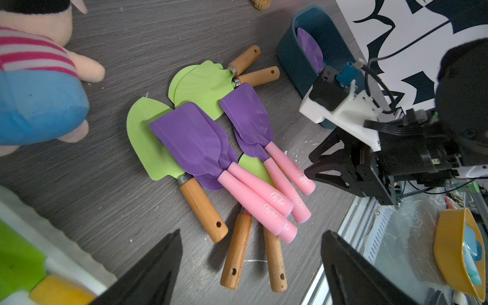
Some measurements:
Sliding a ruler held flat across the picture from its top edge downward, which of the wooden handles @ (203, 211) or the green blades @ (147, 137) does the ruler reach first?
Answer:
The green blades.
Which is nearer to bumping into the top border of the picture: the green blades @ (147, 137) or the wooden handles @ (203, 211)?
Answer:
The green blades.
